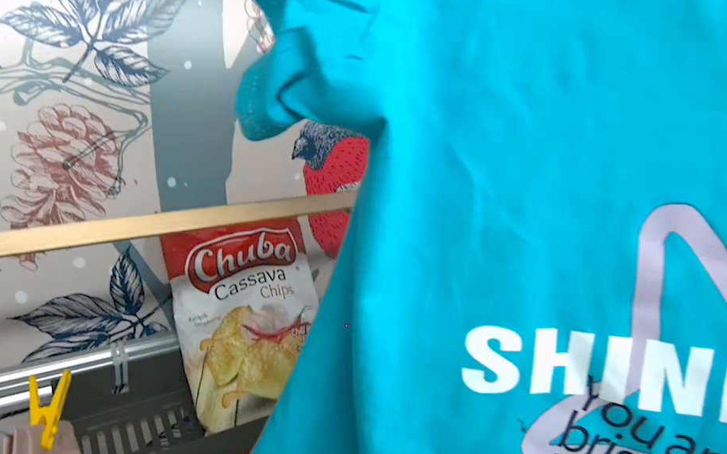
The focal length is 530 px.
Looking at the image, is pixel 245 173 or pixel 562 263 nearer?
pixel 562 263

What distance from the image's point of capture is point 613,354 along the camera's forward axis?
10.04 inches

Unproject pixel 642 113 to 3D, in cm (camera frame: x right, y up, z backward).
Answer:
(12.3, 4.8, -23.7)

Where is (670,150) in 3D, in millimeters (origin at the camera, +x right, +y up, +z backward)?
(136, 32, -239)

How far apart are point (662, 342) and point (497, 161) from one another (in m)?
0.112

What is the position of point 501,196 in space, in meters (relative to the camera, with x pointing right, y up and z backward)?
(0.062, 0.013, -0.244)

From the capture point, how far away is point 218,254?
0.622m

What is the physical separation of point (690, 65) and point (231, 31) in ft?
1.760

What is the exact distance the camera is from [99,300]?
60.7 centimetres

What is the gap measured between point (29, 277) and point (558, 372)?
0.545 metres

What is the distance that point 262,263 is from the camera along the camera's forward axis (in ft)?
2.057

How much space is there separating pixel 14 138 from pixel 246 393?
1.124ft

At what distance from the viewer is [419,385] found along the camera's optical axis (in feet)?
0.834

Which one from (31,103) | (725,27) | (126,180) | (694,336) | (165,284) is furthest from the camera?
(165,284)

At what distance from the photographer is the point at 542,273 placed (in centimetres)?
24.9

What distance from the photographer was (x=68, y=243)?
28.4 cm

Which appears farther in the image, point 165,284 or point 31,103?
point 165,284

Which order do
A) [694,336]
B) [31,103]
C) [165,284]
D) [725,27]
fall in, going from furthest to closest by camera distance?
[165,284]
[31,103]
[694,336]
[725,27]

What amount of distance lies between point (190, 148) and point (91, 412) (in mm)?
292

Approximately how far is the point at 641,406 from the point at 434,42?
187 mm

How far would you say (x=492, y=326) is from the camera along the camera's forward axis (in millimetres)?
252

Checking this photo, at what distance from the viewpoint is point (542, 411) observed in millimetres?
259

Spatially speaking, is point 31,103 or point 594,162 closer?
point 594,162
